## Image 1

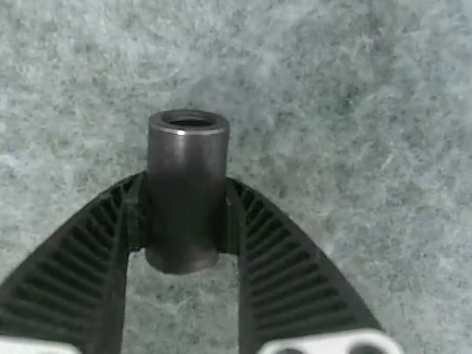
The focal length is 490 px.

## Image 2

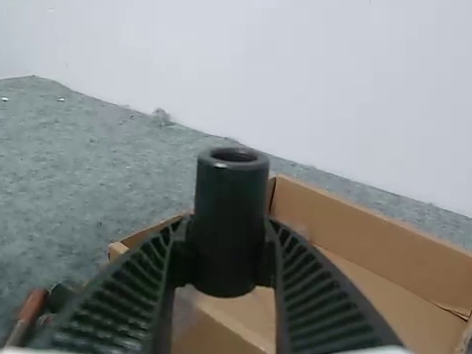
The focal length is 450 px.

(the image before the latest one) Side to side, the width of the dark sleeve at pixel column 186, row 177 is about two centimetres.
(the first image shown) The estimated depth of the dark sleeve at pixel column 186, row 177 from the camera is eleven centimetres.
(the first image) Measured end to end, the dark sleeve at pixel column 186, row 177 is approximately four centimetres.
